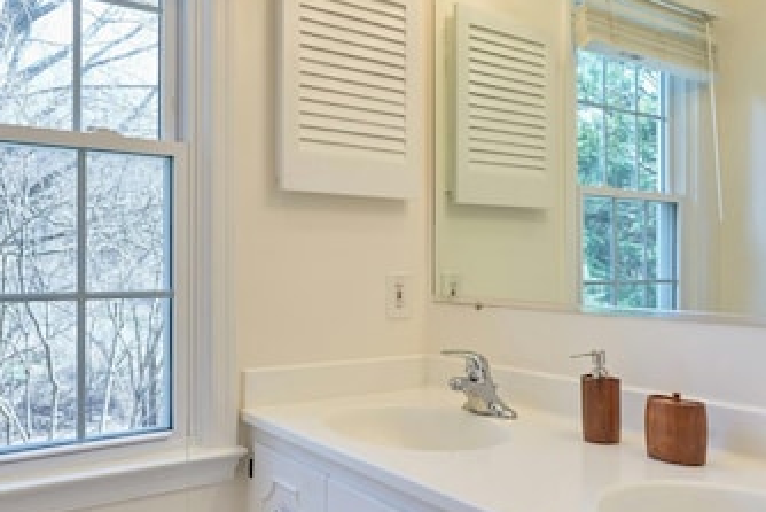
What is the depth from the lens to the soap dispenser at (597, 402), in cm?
122.9
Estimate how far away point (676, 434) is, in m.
1.08
